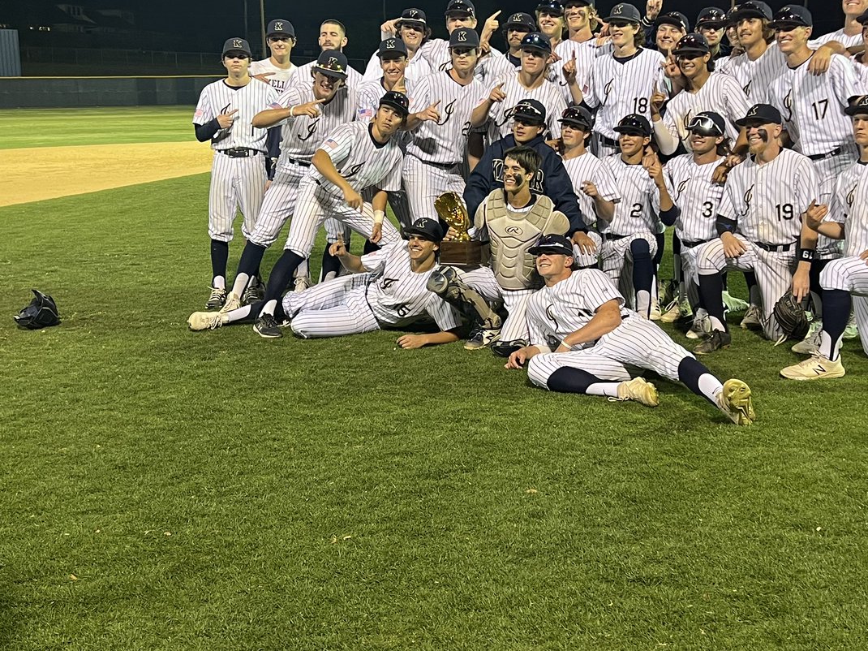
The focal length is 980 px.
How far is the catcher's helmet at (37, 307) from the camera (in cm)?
696.9
